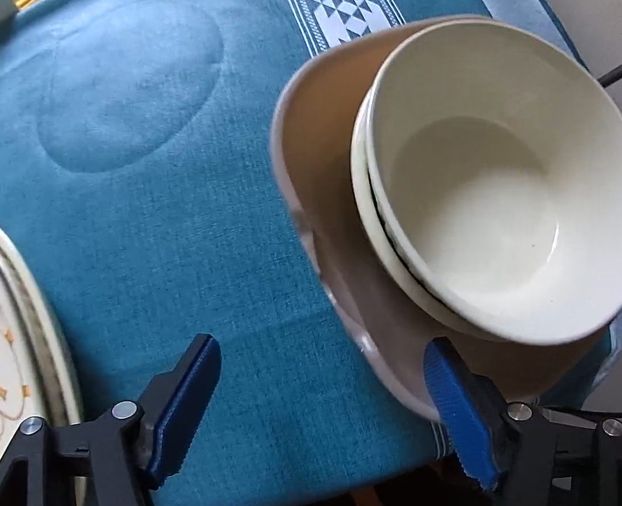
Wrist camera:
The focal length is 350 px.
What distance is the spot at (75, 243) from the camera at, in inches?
5.9in
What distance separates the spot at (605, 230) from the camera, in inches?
3.9in
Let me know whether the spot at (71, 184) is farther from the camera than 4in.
yes
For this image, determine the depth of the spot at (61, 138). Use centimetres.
15.7cm
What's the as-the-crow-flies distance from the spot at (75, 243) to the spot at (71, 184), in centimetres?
3.3cm
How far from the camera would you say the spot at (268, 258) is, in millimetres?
155mm
